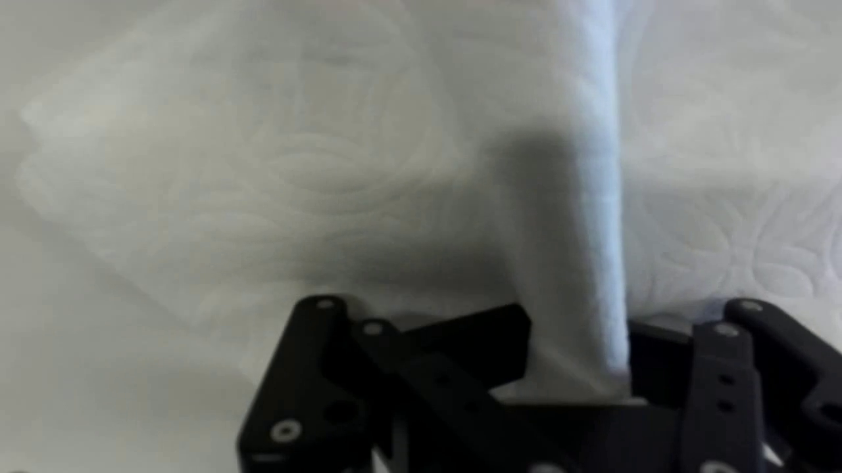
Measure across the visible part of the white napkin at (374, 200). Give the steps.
Actual size: about 15.3 cm
Endpoints: (27, 200), (619, 200)
Size in the image = 619 - 27 = 592 px
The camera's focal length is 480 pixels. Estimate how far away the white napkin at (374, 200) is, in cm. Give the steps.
Depth = focal length * actual size / size in the image = 480 * 15.3 / 592 = 12.4 cm
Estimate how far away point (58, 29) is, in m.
0.11
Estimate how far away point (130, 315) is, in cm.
14.2
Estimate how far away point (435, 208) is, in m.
0.13
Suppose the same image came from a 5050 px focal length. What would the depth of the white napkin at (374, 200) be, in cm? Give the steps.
Depth = focal length * actual size / size in the image = 5050 * 15.3 / 592 = 130.5 cm
